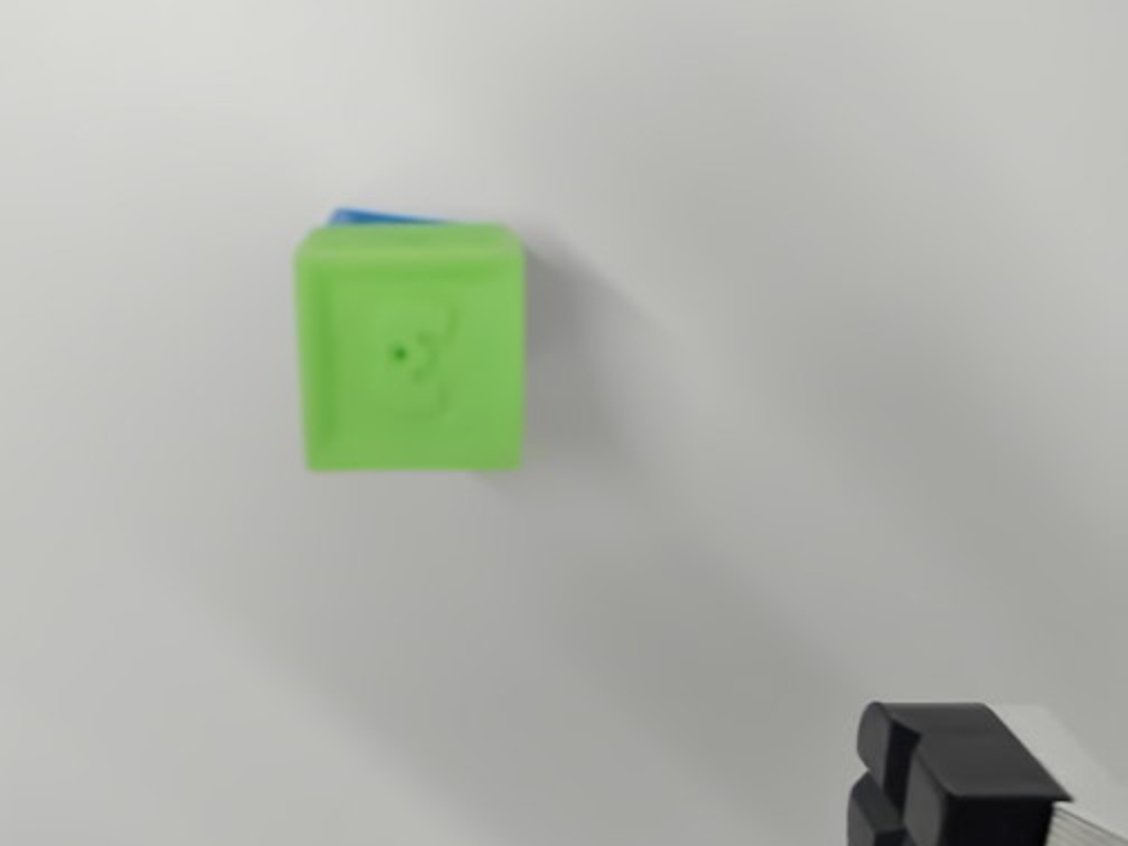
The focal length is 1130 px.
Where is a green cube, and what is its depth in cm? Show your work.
Pixel: (408, 307)
Opposite edges: (301, 346), (522, 346)
Size in the image = 522 - 301 = 221 px
Real size ≈ 5.4 cm
Depth = focal length * real size / size in the image = 1130 * 5.4 / 221 = 27.6 cm
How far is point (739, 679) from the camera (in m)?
0.41
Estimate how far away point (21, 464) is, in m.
0.39
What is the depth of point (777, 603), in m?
0.40
